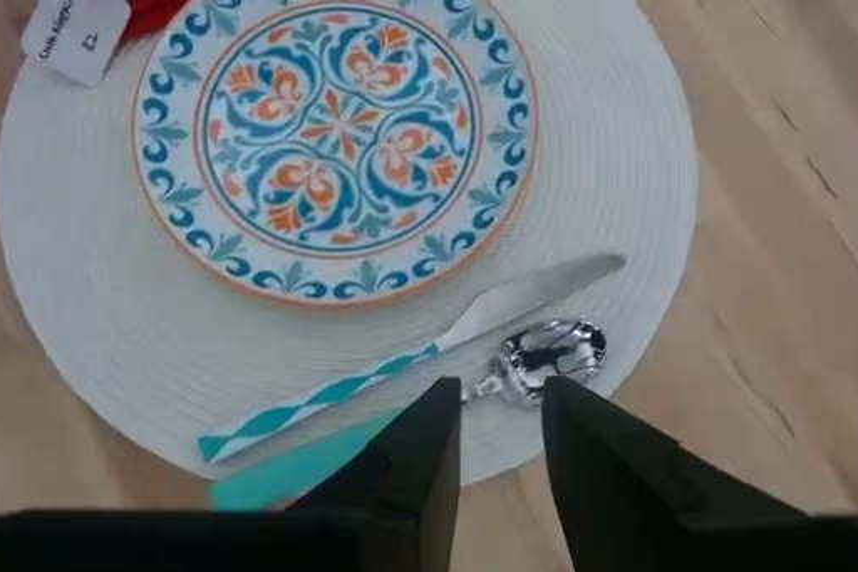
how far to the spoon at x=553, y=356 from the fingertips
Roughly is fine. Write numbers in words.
one hundred sixty-eight millimetres
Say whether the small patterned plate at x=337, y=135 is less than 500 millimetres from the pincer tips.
yes
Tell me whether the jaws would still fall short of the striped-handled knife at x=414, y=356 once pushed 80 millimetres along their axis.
yes
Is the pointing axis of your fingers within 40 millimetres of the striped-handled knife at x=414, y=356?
no
